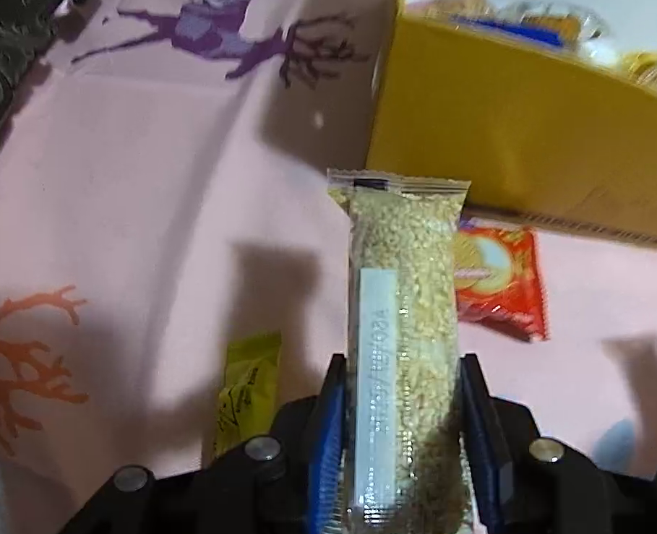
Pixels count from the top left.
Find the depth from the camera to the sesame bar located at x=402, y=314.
10.6cm
